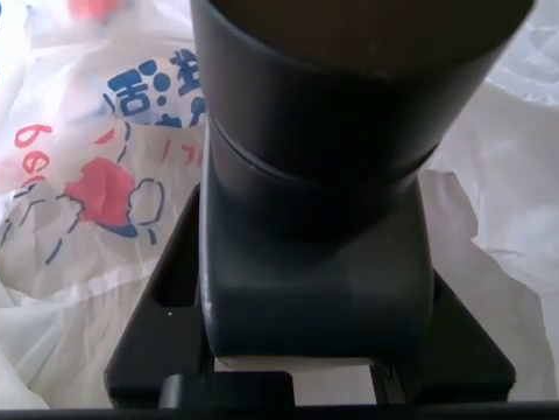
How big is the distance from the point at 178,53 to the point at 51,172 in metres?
0.083

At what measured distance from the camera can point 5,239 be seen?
191 millimetres

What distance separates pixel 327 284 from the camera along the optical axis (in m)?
0.068

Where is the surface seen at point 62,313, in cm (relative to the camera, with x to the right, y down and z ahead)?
(-10.9, 5.2, 18.1)

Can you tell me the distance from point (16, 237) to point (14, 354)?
0.060m

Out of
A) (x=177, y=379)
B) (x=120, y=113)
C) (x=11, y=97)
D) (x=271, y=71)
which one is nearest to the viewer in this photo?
(x=271, y=71)

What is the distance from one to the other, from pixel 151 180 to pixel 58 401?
116mm

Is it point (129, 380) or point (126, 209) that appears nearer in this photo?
point (129, 380)

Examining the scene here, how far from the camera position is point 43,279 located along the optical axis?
18.6cm

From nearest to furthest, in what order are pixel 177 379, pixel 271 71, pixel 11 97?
pixel 271 71, pixel 177 379, pixel 11 97

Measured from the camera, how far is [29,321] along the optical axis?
0.179 m

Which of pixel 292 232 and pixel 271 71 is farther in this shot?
pixel 292 232

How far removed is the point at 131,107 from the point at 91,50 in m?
0.032

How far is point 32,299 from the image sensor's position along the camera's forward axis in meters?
0.183

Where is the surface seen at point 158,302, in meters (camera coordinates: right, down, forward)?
(-0.026, 0.020, 0.081)

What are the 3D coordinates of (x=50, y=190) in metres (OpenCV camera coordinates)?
(-0.128, -0.011, 0.201)

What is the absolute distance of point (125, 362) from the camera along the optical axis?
0.070 meters

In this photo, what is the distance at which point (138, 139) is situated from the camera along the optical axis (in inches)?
7.95

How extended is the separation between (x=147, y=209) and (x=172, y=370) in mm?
137

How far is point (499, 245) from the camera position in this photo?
0.148 metres

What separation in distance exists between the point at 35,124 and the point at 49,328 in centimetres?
10.0

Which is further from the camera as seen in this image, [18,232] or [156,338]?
[18,232]

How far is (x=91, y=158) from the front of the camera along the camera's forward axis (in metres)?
0.204
